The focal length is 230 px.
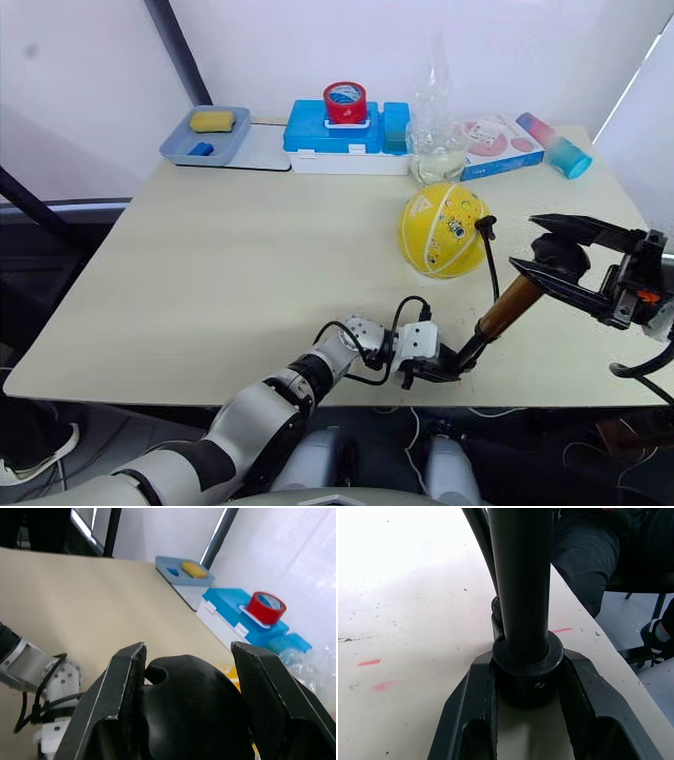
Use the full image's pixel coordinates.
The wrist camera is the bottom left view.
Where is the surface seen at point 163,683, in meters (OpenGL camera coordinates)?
(-0.002, -0.017, -0.078)

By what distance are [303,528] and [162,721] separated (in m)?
1.004

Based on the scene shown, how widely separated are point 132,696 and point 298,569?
96.9cm

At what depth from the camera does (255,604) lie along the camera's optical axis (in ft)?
2.130

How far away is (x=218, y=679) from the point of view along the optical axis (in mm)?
85

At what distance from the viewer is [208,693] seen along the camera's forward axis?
0.255 feet

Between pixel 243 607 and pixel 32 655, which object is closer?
pixel 32 655

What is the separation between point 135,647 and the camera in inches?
3.55

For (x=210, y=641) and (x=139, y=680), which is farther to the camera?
(x=210, y=641)

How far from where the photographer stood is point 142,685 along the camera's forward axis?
0.284 ft

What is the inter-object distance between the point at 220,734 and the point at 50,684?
0.956 ft

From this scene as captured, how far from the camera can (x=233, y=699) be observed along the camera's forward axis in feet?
0.266

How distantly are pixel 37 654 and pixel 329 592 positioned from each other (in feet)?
2.966

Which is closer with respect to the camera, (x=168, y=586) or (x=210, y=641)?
(x=210, y=641)

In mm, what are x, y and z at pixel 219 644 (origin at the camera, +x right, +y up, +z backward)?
(152, -32, -659)

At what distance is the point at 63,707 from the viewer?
29.2cm

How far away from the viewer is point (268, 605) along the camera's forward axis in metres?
0.633
